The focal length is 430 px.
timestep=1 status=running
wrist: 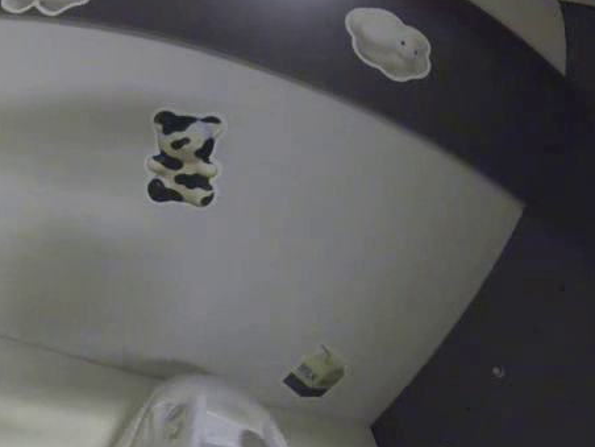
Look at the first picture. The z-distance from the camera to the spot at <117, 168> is 18.3 cm.
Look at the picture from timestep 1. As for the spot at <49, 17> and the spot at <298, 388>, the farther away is the spot at <298, 388>.
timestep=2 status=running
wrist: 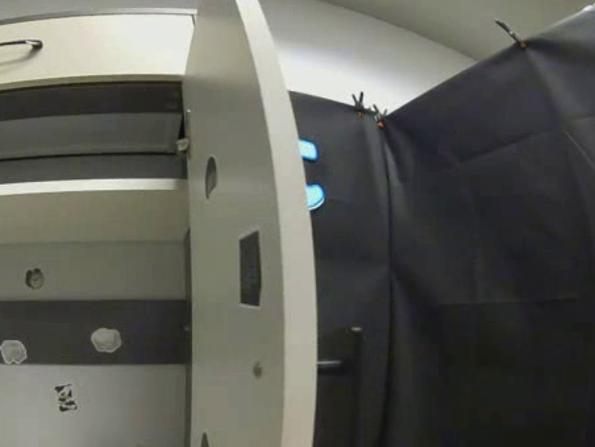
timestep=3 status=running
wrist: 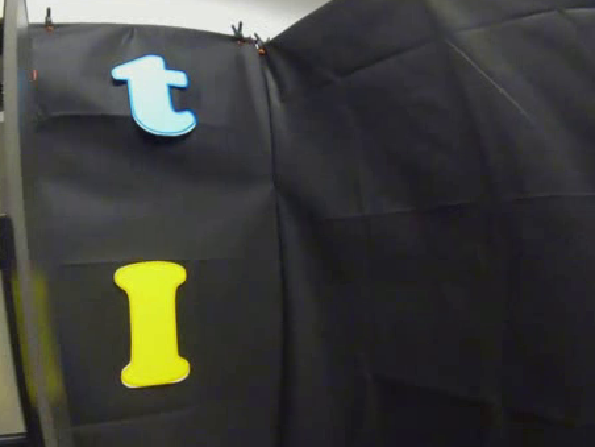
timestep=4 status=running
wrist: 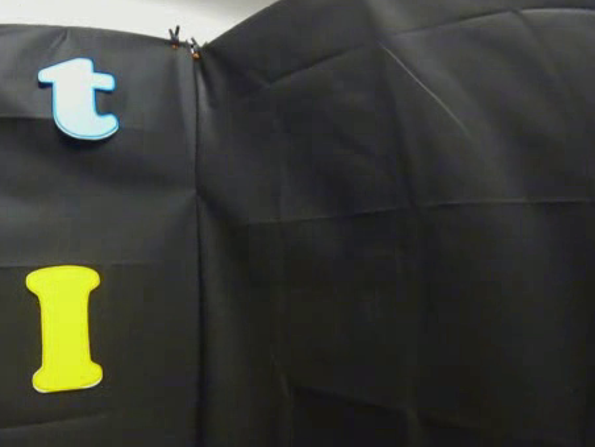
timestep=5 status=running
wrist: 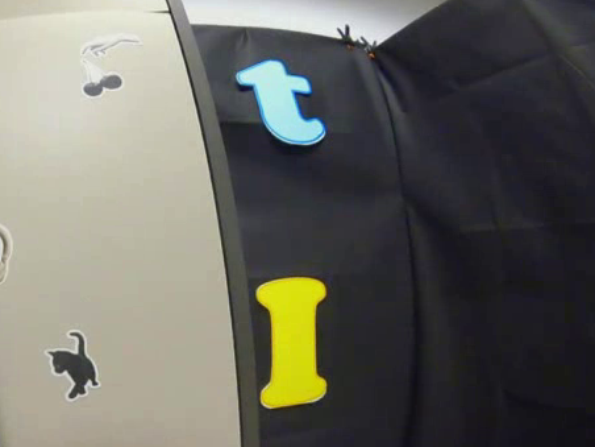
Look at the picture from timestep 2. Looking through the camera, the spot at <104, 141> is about 62.7 cm away.
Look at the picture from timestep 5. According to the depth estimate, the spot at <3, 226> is 27.9 cm from the camera.
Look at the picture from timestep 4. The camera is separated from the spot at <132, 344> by 94.1 cm.
